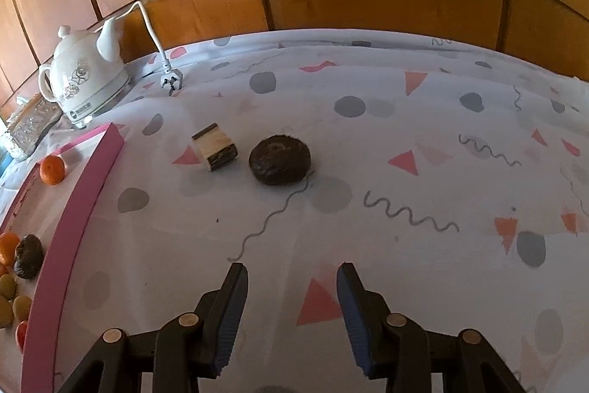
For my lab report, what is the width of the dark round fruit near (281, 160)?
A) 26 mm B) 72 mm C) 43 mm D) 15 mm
C) 43 mm
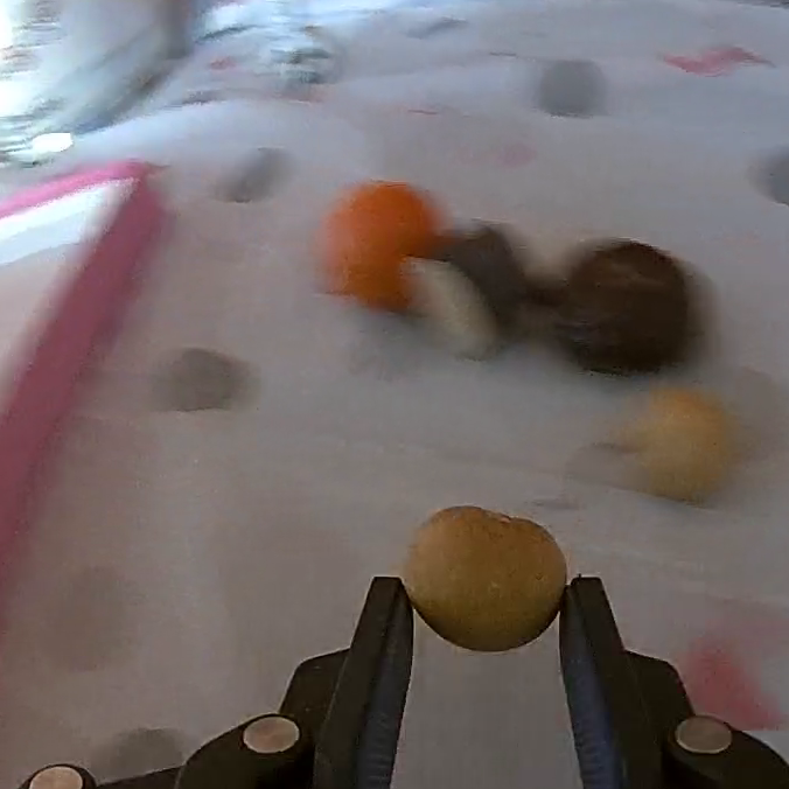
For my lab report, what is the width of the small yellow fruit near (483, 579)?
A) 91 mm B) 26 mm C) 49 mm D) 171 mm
B) 26 mm
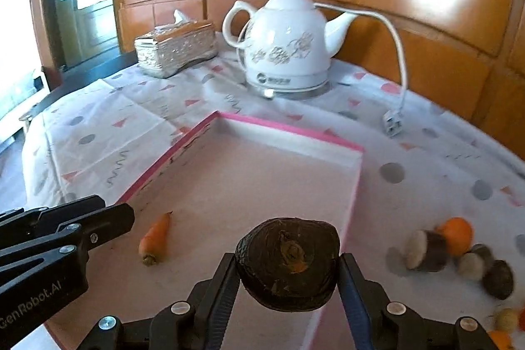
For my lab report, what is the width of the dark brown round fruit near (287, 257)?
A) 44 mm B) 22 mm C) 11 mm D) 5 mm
A) 44 mm
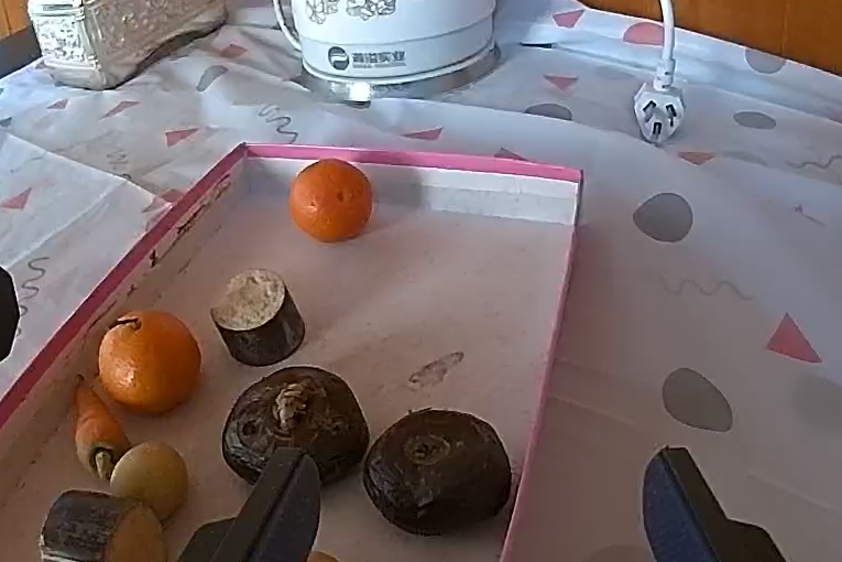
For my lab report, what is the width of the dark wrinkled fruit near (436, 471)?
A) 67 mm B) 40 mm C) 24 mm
B) 40 mm
